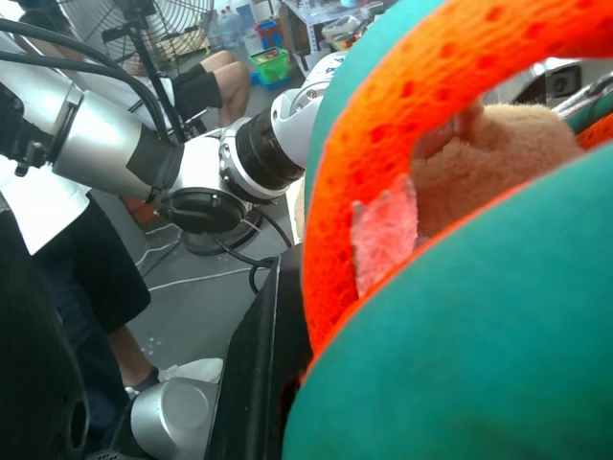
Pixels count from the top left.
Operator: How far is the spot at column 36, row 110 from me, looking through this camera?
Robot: 239 mm
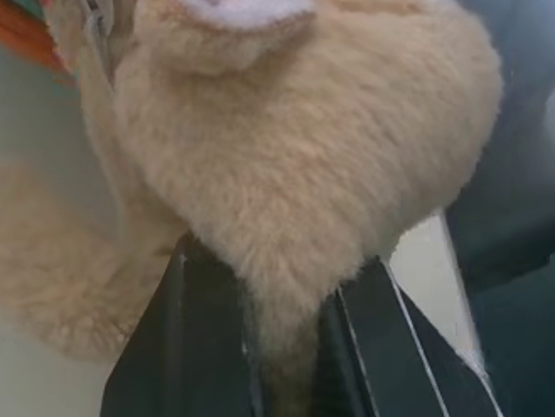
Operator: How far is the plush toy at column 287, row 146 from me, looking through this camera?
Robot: 76 mm
